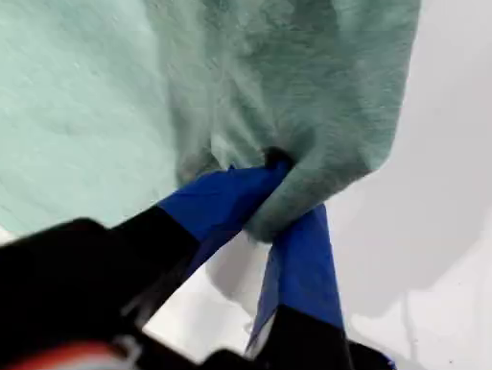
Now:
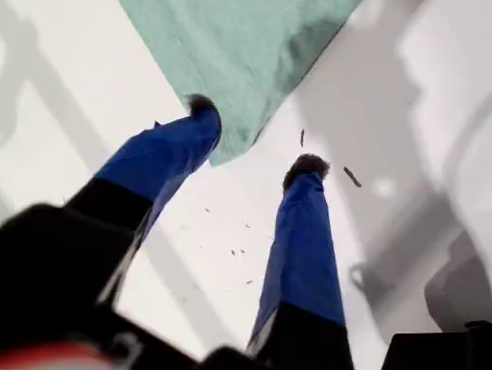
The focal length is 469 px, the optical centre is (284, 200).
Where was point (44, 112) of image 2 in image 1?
out of view
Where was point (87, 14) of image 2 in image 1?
out of view
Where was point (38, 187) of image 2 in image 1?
out of view
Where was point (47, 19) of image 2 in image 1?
out of view
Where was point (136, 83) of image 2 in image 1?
out of view
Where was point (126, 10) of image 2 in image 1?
out of view
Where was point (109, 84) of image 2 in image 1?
out of view
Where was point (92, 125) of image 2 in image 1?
out of view
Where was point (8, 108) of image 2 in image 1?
out of view
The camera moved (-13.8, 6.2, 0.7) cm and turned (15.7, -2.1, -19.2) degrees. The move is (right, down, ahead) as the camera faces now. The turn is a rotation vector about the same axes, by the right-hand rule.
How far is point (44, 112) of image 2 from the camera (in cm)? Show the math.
Same point in image 1: out of view, so can't triangulate
Estimated depth ≈ 36.5 cm
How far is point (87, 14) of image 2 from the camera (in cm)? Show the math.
Same point in image 1: out of view, so can't triangulate
Estimated depth ≈ 31.9 cm
